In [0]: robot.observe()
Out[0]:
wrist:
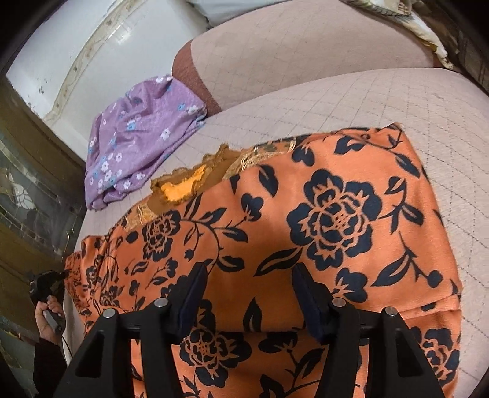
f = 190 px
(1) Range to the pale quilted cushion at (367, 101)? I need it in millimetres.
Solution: Its depth is about 198 millimeters.
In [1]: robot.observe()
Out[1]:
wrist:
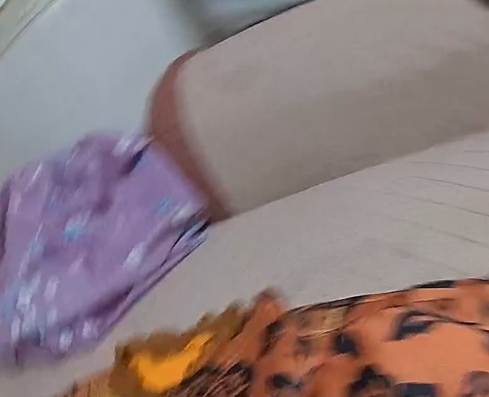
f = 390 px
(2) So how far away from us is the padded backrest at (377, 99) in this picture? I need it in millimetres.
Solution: Somewhere near 446 millimeters.
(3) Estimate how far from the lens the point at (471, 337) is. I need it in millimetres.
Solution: It's roughly 184 millimeters from the lens.
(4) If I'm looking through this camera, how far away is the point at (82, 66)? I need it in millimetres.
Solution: 778 millimeters, roughly.
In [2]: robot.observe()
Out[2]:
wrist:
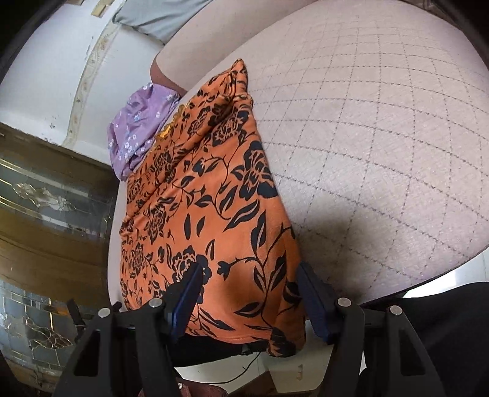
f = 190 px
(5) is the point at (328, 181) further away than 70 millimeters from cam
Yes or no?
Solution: yes
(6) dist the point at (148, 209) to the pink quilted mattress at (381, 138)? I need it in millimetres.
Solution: ~380 millimeters
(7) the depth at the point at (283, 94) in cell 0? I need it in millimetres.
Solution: That's 310 millimeters.
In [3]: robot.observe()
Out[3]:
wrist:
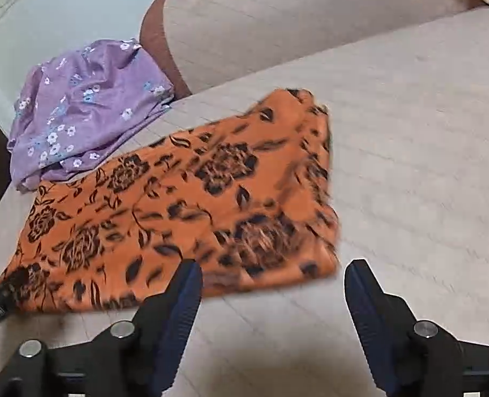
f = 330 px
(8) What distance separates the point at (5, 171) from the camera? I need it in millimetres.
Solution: 1091 millimeters, roughly.
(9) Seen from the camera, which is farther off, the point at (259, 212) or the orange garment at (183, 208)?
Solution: The orange garment at (183, 208) sits farther back.
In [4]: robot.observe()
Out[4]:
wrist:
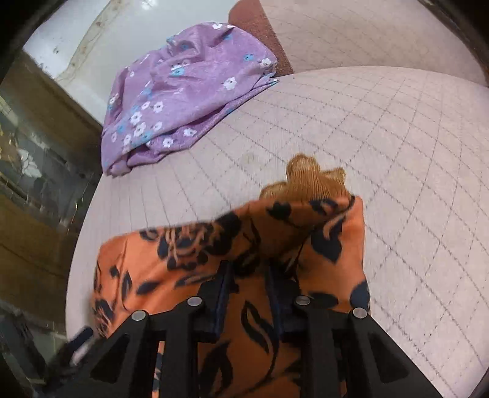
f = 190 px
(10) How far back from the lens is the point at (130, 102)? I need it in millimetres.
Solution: Somewhere near 360 millimeters.
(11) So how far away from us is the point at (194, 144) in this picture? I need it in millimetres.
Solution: Roughly 268 millimeters.
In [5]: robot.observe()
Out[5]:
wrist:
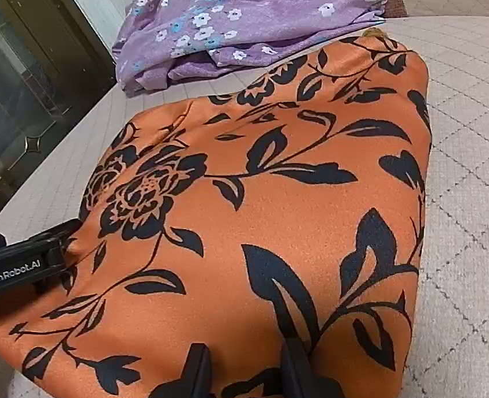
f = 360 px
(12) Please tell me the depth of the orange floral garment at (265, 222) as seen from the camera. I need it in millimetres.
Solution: The orange floral garment at (265, 222) sits about 142 millimeters away.
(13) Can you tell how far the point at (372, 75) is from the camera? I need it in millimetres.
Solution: Estimated at 213 millimeters.
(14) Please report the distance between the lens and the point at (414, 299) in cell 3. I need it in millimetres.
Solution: Approximately 200 millimeters.
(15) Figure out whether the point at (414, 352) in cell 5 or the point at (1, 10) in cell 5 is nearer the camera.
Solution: The point at (414, 352) in cell 5 is in front.
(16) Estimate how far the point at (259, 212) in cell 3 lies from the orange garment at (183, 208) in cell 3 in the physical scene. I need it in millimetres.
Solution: roughly 94 millimeters
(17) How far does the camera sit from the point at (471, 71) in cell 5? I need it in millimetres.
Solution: It's 262 millimeters away.
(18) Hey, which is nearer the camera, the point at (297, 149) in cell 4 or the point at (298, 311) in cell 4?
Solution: Closer: the point at (298, 311) in cell 4
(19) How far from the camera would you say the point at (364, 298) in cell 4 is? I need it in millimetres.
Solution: Its depth is about 77 millimeters.
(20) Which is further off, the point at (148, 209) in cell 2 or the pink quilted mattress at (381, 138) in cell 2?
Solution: Farther: the point at (148, 209) in cell 2
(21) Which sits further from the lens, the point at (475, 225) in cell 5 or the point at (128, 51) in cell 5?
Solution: That's the point at (128, 51) in cell 5.
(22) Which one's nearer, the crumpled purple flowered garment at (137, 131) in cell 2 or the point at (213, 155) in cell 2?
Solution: That would be the point at (213, 155) in cell 2.
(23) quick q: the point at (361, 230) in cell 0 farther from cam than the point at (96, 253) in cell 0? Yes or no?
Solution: no
